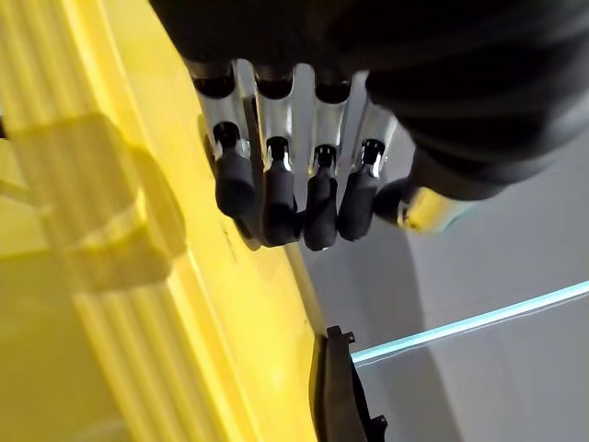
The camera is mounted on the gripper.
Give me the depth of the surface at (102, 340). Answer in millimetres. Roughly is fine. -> 119 millimetres
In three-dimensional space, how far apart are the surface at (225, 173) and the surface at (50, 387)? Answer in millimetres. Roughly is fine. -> 143 millimetres
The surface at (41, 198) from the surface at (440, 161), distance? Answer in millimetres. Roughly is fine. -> 139 millimetres
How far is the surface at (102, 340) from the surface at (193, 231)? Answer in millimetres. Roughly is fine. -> 58 millimetres
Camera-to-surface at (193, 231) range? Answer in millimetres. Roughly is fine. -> 142 millimetres
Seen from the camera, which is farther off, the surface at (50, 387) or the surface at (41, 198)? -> The surface at (50, 387)
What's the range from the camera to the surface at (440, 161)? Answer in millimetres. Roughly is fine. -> 71 millimetres
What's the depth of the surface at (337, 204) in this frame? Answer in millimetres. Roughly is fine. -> 129 millimetres
